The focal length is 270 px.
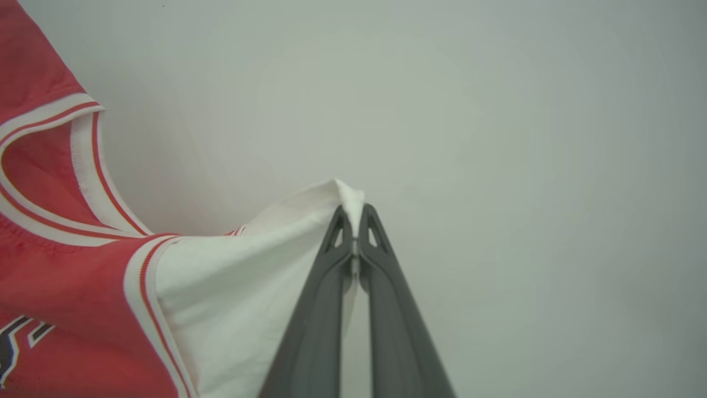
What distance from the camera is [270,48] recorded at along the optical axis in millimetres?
295

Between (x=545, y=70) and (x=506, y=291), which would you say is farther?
(x=506, y=291)

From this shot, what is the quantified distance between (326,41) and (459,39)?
0.139m

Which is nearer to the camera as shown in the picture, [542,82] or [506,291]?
[542,82]

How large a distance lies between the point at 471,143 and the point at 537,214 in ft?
0.372

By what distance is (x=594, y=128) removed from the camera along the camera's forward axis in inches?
10.89

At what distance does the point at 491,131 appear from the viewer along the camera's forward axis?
0.292 m

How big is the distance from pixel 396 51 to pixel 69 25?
0.384m

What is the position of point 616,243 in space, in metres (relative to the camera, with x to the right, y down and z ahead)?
(0.309, 0.055, 0.299)

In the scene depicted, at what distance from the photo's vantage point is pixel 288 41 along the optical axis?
291 mm

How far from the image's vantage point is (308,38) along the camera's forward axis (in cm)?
28.8

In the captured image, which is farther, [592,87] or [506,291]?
[506,291]

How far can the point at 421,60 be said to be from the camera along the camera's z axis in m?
0.283

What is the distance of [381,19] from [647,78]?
0.281m

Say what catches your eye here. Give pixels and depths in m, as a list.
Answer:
- wall (552, 137): 0.285 m

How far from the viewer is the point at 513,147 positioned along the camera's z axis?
293mm

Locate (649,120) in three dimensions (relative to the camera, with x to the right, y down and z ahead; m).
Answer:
(0.311, -0.079, 0.261)

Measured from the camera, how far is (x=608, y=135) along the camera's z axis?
0.905 feet
